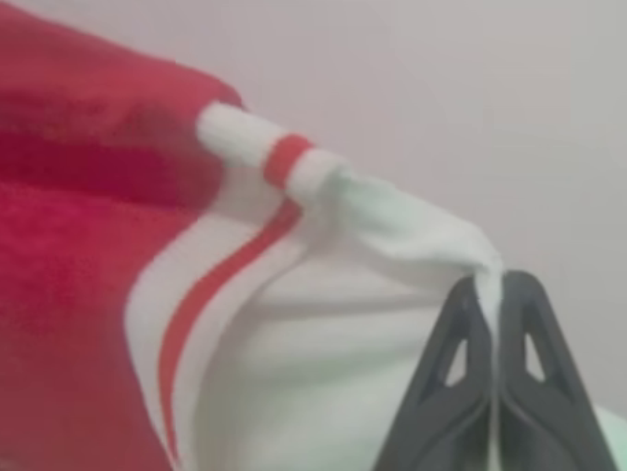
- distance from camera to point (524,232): 323mm
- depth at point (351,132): 321mm
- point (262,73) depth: 319mm
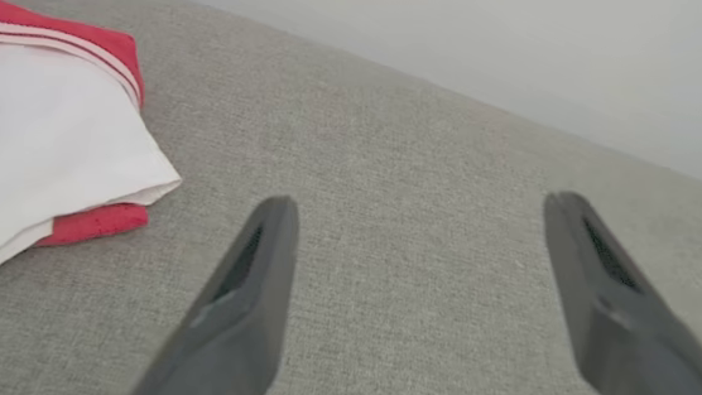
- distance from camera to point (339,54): 430mm
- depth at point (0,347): 221mm
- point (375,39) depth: 606mm
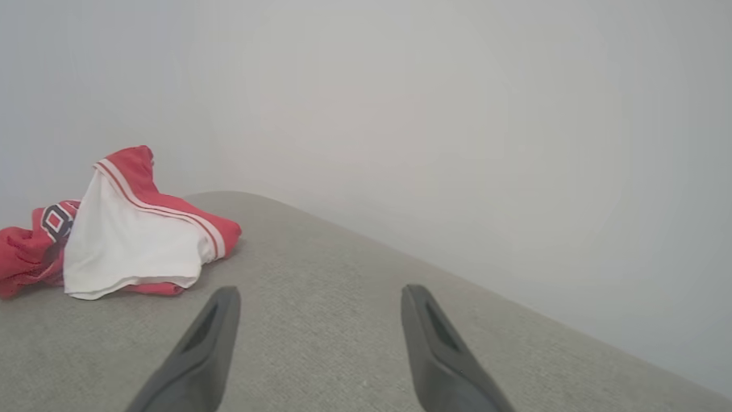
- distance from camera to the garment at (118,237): 342mm
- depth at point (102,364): 248mm
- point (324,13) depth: 602mm
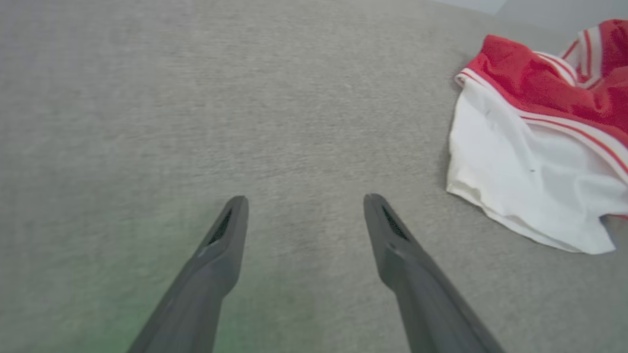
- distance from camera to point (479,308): 153mm
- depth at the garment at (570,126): 205mm
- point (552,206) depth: 192mm
